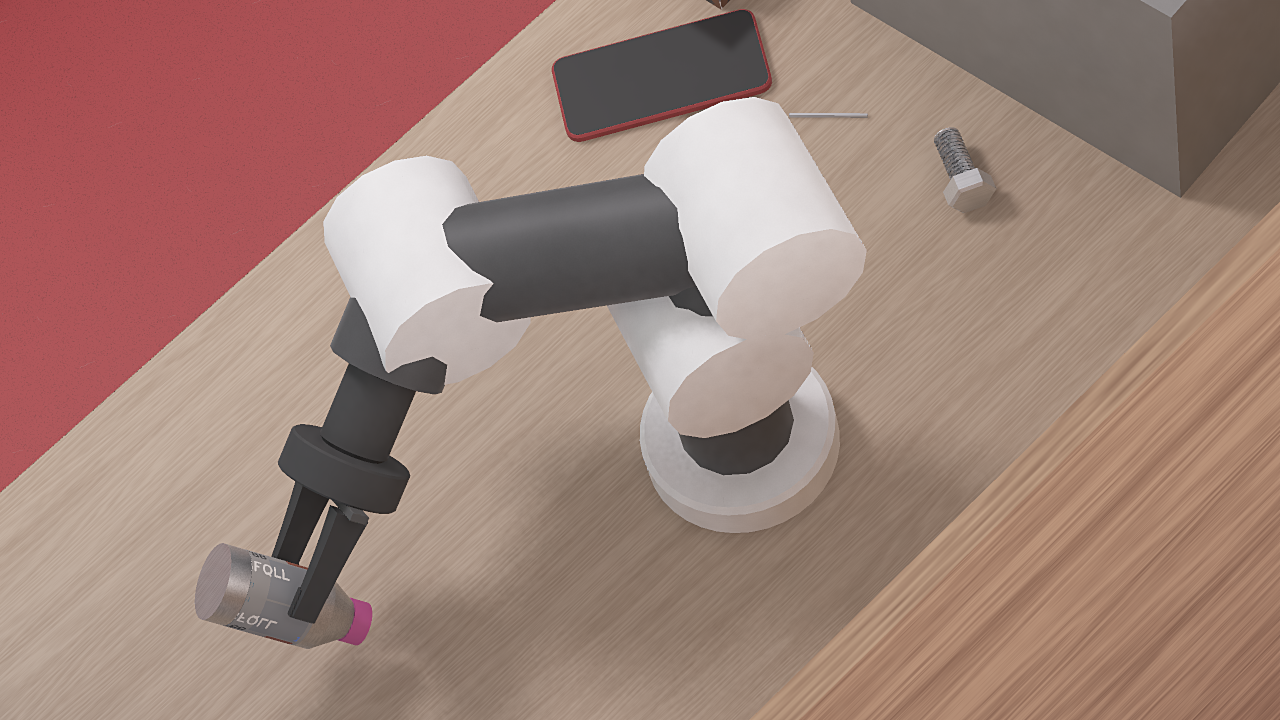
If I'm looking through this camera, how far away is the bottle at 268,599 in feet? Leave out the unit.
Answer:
7.1
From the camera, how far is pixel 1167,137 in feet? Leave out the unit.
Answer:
7.5
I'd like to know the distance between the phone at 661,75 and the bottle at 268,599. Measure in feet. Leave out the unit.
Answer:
1.7
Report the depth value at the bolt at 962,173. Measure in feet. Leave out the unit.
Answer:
7.7
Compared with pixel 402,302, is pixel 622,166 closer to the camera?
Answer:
No.
